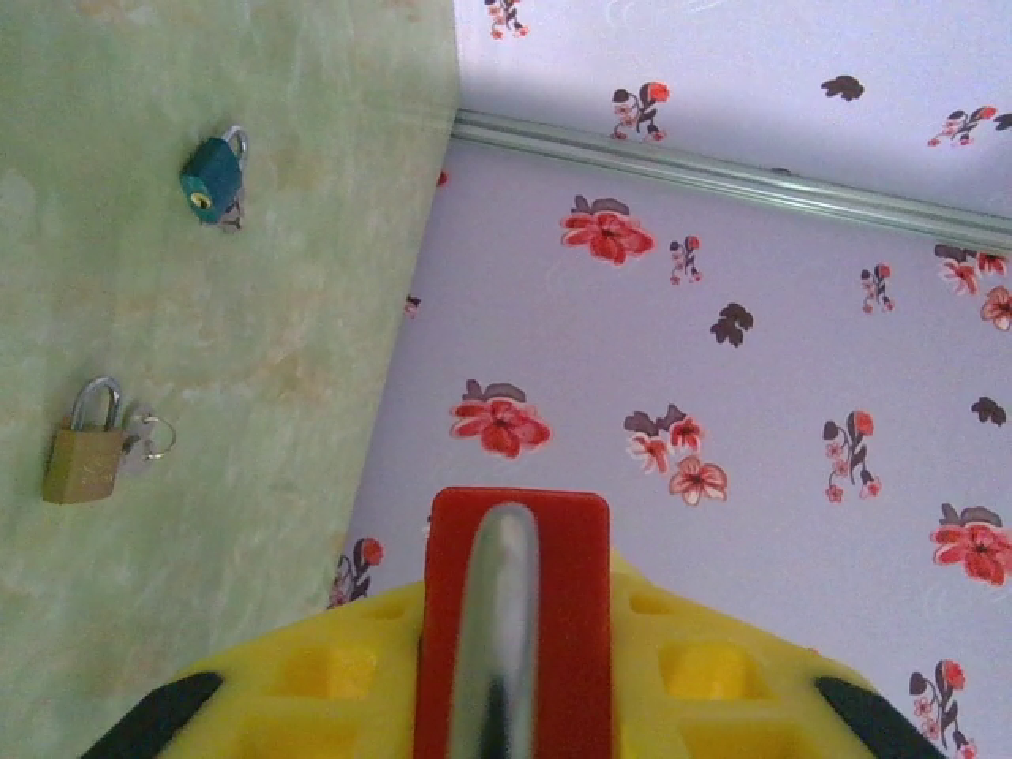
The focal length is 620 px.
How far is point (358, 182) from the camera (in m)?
0.450
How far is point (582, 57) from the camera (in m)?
0.658
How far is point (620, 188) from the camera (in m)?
0.796
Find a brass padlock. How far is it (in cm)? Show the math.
Location: (86, 449)
Endpoints: (57, 434), (121, 450)
Apparent size = √((121 − 57)² + (450 − 434)²) = 66 px
Physical size ≈ 2.2 cm
Depth = focal length × physical size / apparent size = 620 × 2.2 / 66 = 20.7 cm
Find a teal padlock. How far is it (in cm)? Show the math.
Location: (212, 174)
Endpoints: (195, 154), (241, 188)
Apparent size = √((241 − 195)² + (188 − 154)²) = 57 px
Physical size ≈ 2.3 cm
Depth = focal length × physical size / apparent size = 620 × 2.3 / 57 = 25.0 cm
